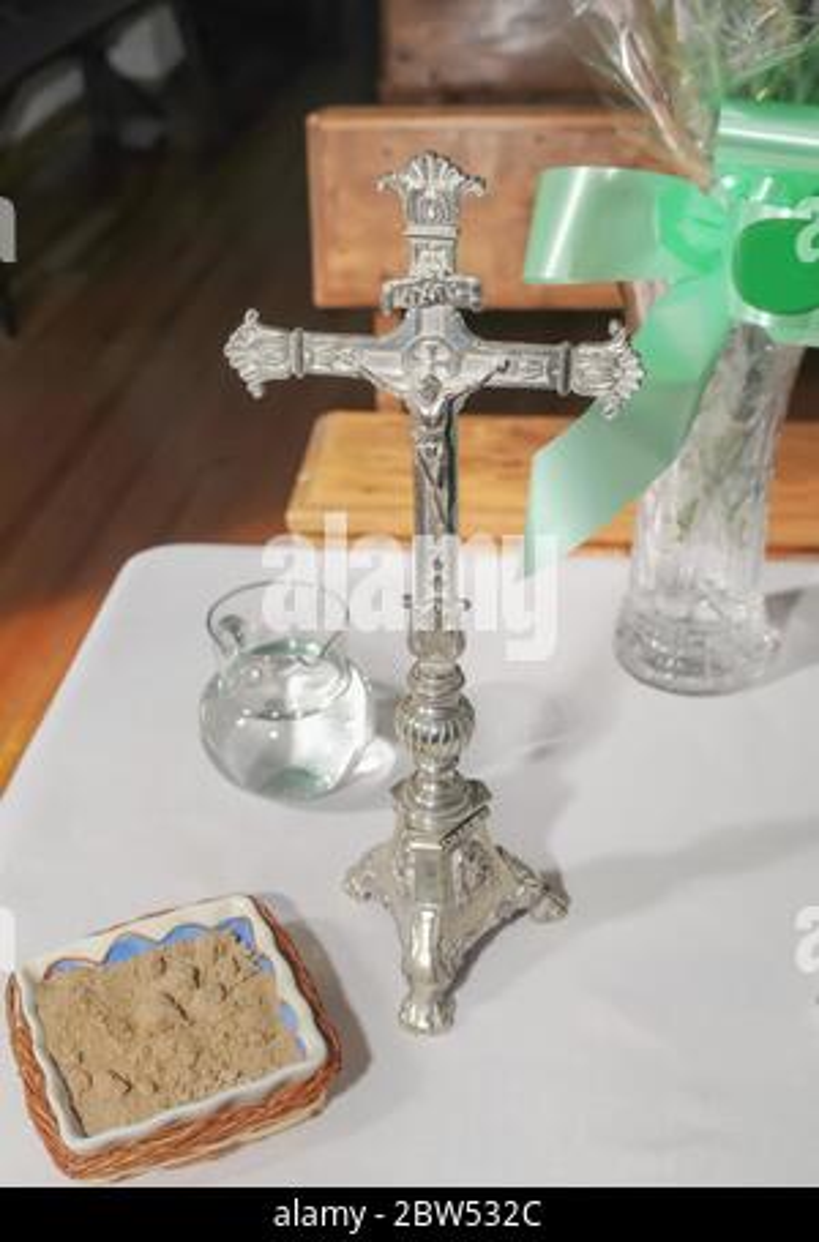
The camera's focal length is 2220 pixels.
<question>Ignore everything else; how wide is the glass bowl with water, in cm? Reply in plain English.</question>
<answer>7.5 centimeters or so.</answer>
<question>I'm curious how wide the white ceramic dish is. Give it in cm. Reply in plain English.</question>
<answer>About 10.6 centimeters, judging by the image.</answer>
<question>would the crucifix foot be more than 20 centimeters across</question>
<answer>nope</answer>
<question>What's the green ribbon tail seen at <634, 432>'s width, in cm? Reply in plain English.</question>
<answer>Something like 4.2 centimeters.</answer>
